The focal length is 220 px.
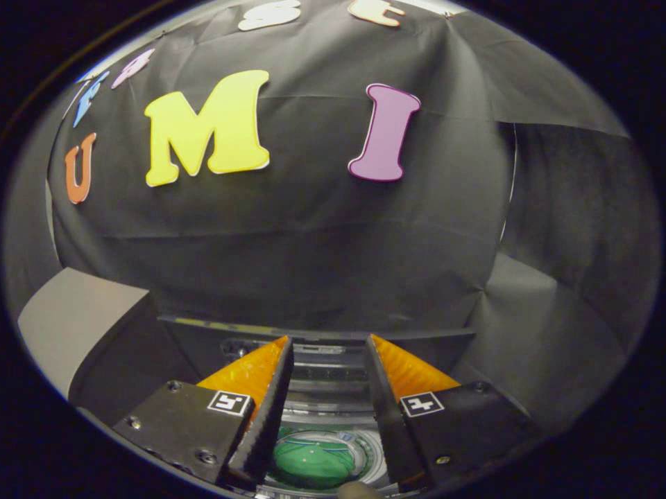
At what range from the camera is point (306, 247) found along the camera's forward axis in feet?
1.885

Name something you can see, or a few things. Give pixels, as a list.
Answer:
- pale grey panel (75, 322)
- green garment (309, 463)
- dark top-loading washing machine (328, 416)

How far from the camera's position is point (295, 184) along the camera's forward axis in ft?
1.621

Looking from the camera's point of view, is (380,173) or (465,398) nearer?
(465,398)

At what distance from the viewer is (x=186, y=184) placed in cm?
45.0

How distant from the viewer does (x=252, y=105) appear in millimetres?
376

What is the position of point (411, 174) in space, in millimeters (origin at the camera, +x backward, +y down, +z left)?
(-506, -216, -194)

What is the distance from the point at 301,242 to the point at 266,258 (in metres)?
0.109

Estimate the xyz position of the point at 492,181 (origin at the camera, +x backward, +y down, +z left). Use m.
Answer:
(-0.434, -0.199, -0.403)

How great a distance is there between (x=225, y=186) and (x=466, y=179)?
0.587 meters

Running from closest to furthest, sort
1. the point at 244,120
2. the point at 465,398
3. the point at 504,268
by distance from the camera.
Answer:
the point at 465,398
the point at 244,120
the point at 504,268

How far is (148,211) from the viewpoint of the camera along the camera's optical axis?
1.520ft

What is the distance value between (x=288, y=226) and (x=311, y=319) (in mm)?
359

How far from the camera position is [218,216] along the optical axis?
50.5 centimetres

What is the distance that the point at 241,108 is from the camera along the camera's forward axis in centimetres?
37.4

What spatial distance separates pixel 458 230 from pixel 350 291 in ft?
1.191

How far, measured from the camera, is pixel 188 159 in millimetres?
413

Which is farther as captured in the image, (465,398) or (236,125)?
(236,125)
